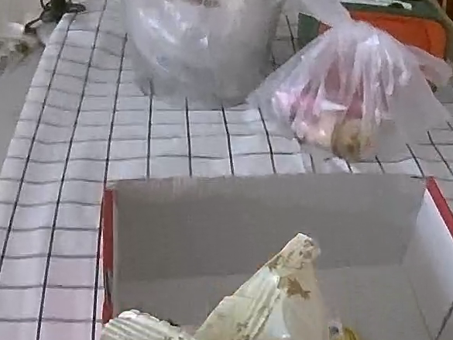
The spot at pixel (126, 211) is 8.2 cm above the table.
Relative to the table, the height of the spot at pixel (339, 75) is 9.1 cm.
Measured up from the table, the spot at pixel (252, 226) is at 5.8 cm.
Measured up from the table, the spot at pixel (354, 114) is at 5.4 cm.
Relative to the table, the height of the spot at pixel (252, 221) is 6.4 cm.
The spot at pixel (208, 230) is 5.6 cm above the table.
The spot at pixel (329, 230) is 4.9 cm above the table.
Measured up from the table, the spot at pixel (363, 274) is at 0.0 cm.
